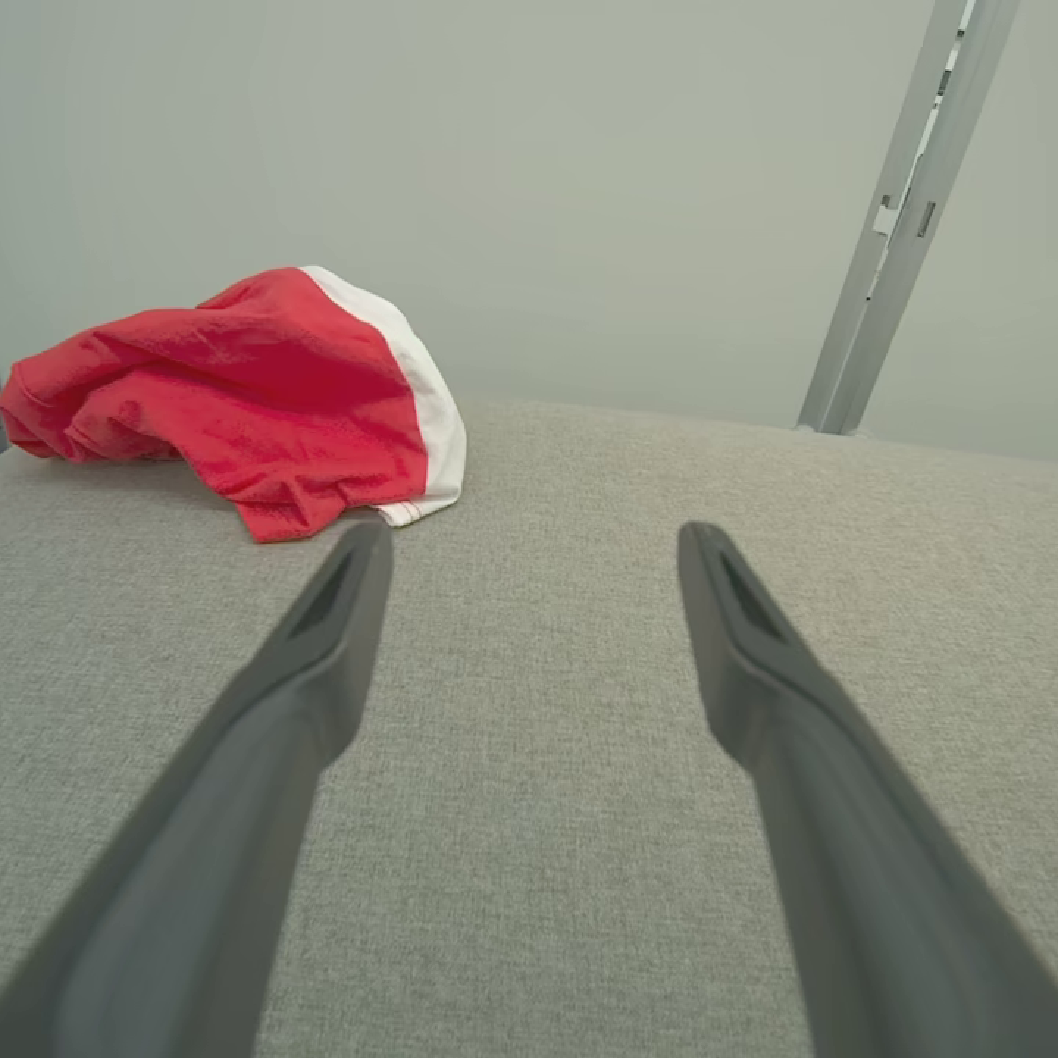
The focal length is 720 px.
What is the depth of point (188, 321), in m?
0.336
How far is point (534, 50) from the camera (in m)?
0.662
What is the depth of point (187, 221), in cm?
74.5
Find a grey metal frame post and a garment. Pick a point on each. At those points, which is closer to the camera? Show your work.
Grey metal frame post: at (867, 318), depth: about 79.4 cm
Garment: at (272, 384), depth: about 35.7 cm
Depths: 35.7 < 79.4
Closer: garment
